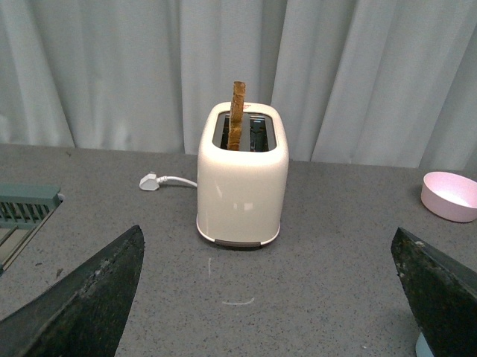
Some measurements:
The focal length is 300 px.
- teleop check: sideways distance from claw to the toaster at (243,178)?
- 0.3 centimetres left
- how far forward along the tool axis is the toaster at (243,178) relative to the finger tips
- 26.0 centimetres
